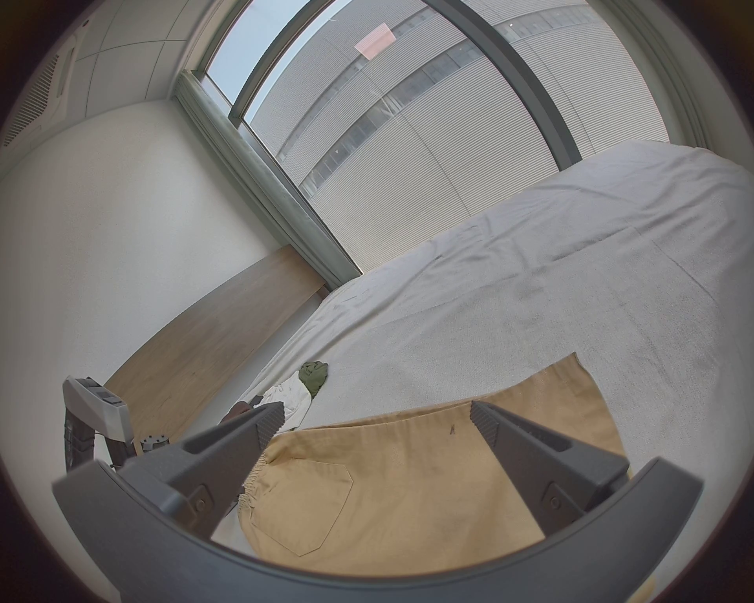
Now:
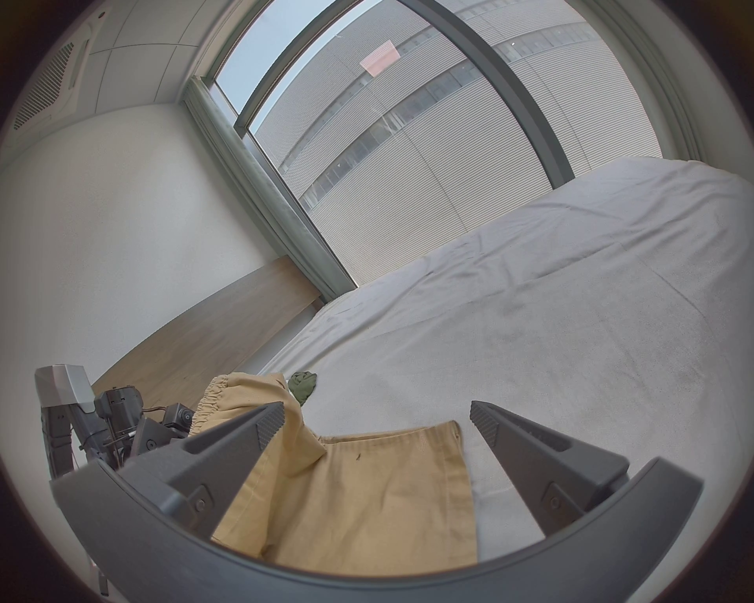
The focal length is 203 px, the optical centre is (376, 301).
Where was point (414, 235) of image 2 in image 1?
[418, 219]
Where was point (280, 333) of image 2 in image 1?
[286, 323]
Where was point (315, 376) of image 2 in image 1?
[326, 365]
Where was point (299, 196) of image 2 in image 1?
[299, 183]
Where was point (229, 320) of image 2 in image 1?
[234, 313]
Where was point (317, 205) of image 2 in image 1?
[317, 192]
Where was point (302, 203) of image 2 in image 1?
[302, 191]
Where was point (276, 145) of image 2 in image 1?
[272, 133]
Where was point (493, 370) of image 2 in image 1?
[514, 356]
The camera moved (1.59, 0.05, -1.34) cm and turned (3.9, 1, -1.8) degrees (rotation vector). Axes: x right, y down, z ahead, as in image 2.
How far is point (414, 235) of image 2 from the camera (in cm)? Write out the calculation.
Match in image 1: (418, 219)
Lens distortion: small
With the camera's turn undone = (418, 219) rotated by (-3.9, -1, 1.8) degrees = (416, 236)
Disparity in x = 416 - 414 = 2 px, too small to triangulate
Depth ≈ 114.6 cm
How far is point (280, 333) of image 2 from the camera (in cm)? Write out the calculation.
Match in image 1: (286, 323)
Lens distortion: small
With the camera's turn undone = (286, 323) rotated by (-3.9, -1, 1.8) degrees = (280, 334)
Disparity in y = 334 - 333 = 1 px, too small to triangulate
Depth ≈ 117.2 cm
